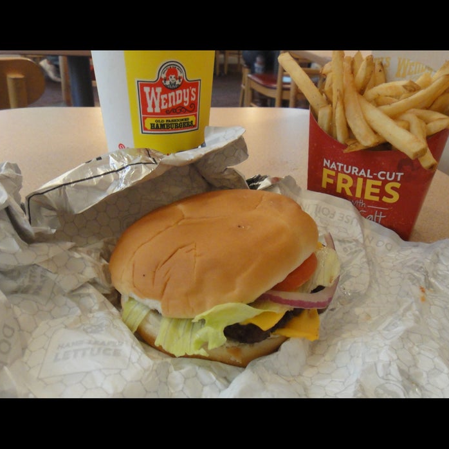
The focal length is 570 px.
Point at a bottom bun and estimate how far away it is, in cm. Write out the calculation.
Position in the image: (220, 352)
Edge pixels: (136, 331), (274, 352)
Apparent size = √((274 − 136)² + (352 − 331)²) = 140 px
True size ≈ 7.9 cm
Depth = focal length × true size / apparent size = 570 × 7.9 / 140 = 32.2 cm
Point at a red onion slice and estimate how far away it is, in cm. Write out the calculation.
Position in the image: (305, 298)
Edge pixels: (258, 298), (338, 275)
Apparent size = √((338 − 258)² + (298 − 275)²) = 83 px
True size ≈ 4.9 cm
Depth = focal length × true size / apparent size = 570 × 4.9 / 83 = 33.7 cm
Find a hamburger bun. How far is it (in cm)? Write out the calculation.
Position in the image: (213, 258)
Edge pixels: (116, 287), (317, 228)
Apparent size = √((317 − 116)² + (287 − 228)²) = 209 px
True size ≈ 12.3 cm
Depth = focal length × true size / apparent size = 570 × 12.3 / 209 = 33.5 cm
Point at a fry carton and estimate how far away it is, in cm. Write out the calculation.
Position in the image: (375, 168)
Edge pixels: (365, 217), (399, 58)
Apparent size = √((399 − 365)² + (217 − 58)²) = 163 px
True size ≈ 11.8 cm
Depth = focal length × true size / apparent size = 570 × 11.8 / 163 = 41.3 cm
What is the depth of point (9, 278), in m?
0.33
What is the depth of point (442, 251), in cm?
40.4
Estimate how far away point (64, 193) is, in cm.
35.9
